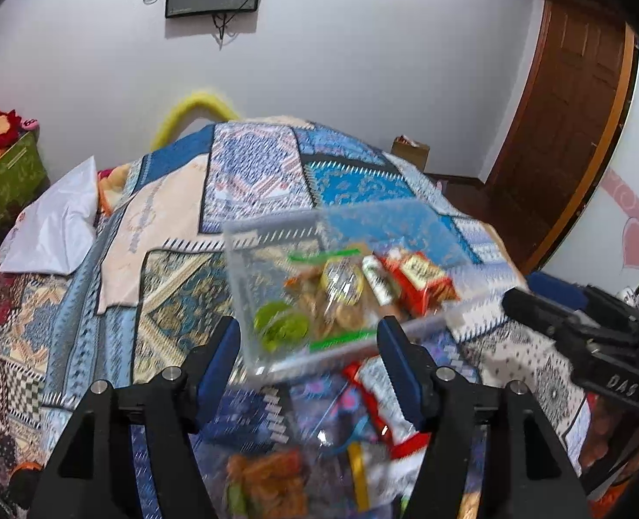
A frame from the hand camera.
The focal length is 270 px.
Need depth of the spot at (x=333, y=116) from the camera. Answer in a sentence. The spot at (x=333, y=116) sits 1283 millimetres from the camera.
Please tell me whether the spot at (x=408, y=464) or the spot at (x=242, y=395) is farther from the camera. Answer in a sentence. Of the spot at (x=408, y=464) and the spot at (x=242, y=395), the one sitting further away is the spot at (x=242, y=395).
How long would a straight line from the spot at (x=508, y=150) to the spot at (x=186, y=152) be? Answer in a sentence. The vector from the spot at (x=508, y=150) to the spot at (x=186, y=152) has a length of 2163 millimetres.
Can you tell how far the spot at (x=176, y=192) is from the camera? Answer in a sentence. Along the camera's viewing axis, the spot at (x=176, y=192) is 379 millimetres out.
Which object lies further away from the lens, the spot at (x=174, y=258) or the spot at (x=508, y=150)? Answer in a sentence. When the spot at (x=174, y=258) and the spot at (x=508, y=150) are compared by camera distance, the farther is the spot at (x=508, y=150).
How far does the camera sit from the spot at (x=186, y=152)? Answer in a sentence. From the lens, the spot at (x=186, y=152) is about 470 millimetres away.
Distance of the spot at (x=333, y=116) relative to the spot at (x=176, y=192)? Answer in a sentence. The Euclidean distance from the spot at (x=176, y=192) to the spot at (x=333, y=116) measures 1157 millimetres.
